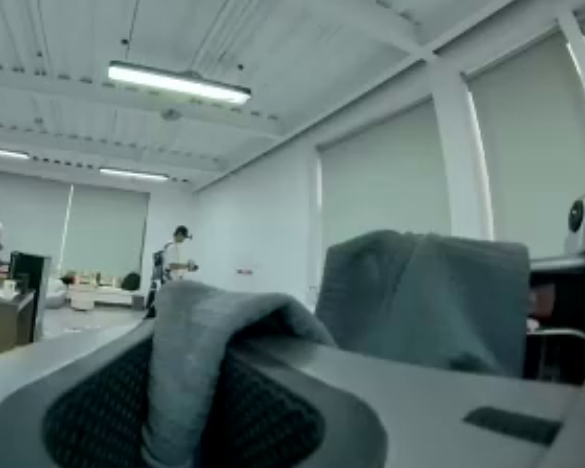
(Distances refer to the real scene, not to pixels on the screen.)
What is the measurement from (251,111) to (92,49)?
1.904 meters

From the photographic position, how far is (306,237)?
3.653 metres

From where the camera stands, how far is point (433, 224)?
266.6 cm

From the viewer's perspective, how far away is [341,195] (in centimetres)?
346.3

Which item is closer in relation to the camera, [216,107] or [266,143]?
[216,107]

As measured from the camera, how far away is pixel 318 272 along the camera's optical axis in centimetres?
359.6

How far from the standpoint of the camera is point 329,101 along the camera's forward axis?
119.81 inches

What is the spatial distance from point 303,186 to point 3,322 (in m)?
3.227

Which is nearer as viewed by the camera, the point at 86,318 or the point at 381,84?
the point at 381,84

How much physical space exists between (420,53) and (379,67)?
0.404m

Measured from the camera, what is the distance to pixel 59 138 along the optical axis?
3.660 metres

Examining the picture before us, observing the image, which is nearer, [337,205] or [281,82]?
[281,82]

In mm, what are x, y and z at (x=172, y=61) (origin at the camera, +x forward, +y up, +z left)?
(2358, 1508, 981)

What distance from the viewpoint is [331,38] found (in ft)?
7.444

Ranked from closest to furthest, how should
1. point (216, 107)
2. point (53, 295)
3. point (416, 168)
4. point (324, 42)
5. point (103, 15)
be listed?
1. point (103, 15)
2. point (324, 42)
3. point (416, 168)
4. point (216, 107)
5. point (53, 295)

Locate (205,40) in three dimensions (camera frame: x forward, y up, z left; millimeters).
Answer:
(1853, 1317, 523)

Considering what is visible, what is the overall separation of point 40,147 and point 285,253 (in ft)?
12.632

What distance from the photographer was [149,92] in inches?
110.69

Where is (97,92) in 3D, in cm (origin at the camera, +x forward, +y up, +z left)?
(251.0, 138.6, 188.7)

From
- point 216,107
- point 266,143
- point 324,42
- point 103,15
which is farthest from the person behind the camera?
point 266,143

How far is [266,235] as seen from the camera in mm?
4280

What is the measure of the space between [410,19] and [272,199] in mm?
2664

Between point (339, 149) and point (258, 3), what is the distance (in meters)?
1.939
